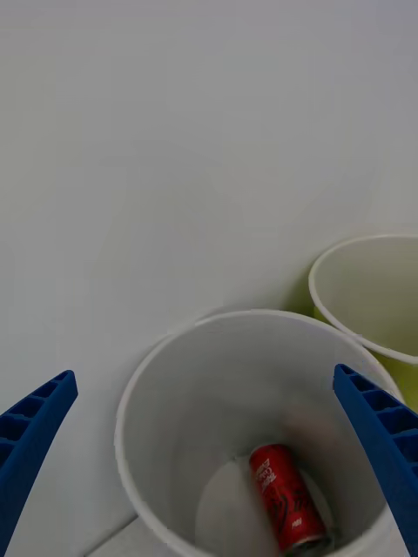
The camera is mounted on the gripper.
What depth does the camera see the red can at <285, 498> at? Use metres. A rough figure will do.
0.34 m
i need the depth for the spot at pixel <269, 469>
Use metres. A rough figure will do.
0.36 m
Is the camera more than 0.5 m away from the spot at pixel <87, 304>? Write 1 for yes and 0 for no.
0
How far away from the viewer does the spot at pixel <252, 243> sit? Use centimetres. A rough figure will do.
33 cm
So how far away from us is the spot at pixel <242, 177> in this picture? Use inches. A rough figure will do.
12 in
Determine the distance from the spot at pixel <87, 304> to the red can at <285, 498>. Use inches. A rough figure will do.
11 in
